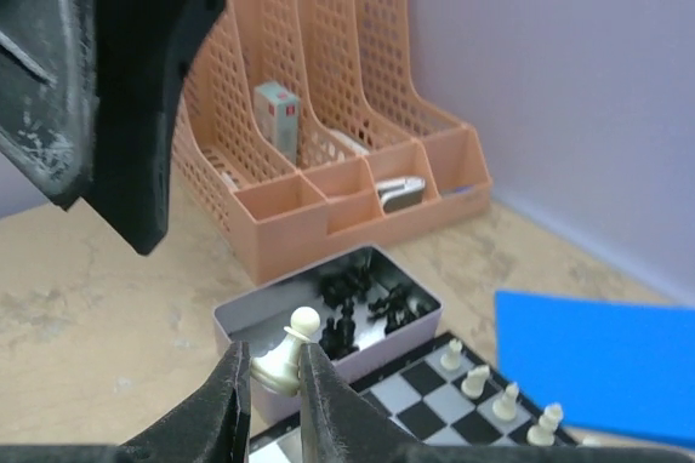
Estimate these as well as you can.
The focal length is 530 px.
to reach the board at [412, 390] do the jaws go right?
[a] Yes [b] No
a
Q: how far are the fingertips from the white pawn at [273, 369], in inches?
0.4 in.
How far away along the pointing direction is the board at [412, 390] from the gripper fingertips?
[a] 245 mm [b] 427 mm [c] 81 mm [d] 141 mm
d
